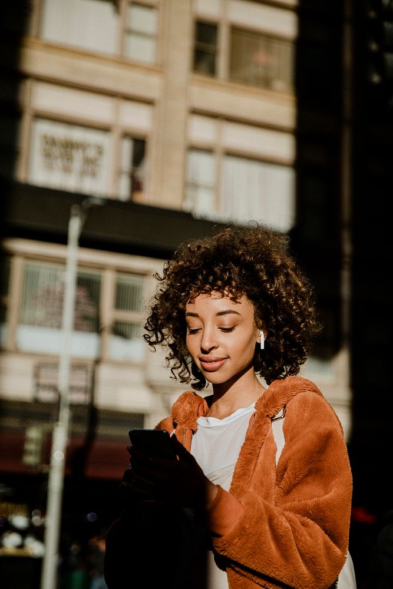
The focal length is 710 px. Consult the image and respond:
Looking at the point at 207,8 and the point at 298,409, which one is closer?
the point at 298,409

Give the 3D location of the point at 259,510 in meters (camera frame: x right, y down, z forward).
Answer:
(0.19, 0.65, 2.15)

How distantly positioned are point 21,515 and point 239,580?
57.5 feet

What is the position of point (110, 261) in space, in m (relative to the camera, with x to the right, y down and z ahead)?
(-2.51, -0.95, 20.78)

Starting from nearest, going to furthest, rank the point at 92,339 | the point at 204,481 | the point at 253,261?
the point at 204,481 < the point at 253,261 < the point at 92,339

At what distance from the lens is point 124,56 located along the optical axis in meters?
22.1

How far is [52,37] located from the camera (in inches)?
845

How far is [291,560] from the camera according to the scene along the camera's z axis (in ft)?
6.97

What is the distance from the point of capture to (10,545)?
16469 millimetres

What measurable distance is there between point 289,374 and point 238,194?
787 inches

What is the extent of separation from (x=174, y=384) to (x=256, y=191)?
697cm

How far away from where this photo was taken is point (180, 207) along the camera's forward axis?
21578mm

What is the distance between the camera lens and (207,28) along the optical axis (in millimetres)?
23266

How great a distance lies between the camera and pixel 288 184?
23328 millimetres

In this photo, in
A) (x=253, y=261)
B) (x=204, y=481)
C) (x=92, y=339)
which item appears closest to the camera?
(x=204, y=481)

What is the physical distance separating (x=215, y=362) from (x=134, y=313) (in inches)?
713

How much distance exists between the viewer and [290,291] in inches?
115

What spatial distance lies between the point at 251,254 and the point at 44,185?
18638 millimetres

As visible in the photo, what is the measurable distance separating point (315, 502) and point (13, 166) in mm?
19702

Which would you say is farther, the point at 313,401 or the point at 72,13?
the point at 72,13

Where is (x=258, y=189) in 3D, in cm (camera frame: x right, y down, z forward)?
(201, -338, 2291)

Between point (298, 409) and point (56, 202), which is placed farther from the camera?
point (56, 202)

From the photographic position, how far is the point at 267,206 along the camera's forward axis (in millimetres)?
23000
